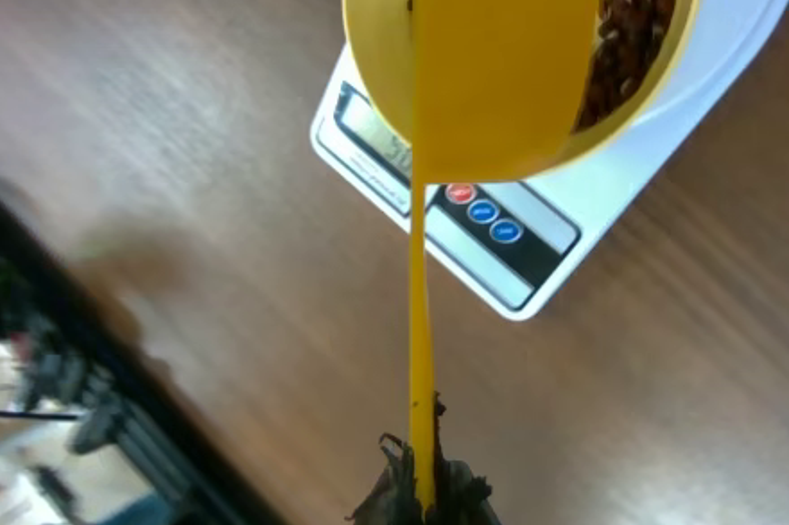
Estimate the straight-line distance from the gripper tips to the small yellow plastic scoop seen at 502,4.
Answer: around 10.0 cm
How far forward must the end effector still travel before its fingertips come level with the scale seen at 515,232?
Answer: around 18.2 cm
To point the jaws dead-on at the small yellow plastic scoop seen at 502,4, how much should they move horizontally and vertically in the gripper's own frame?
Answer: right by 1.4 cm and up by 7.2 cm
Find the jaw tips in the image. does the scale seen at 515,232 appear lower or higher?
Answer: higher
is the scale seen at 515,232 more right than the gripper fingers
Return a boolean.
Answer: true
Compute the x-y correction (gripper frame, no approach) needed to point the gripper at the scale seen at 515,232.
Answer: right by 3.5 cm and down by 2.2 cm
